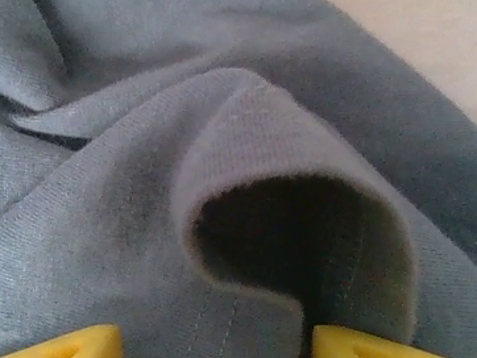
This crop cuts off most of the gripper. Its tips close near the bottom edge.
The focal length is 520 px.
What is the distance that the fingertips are from the cloth at (62, 127) (inches)? Leave out the unit.
2.2

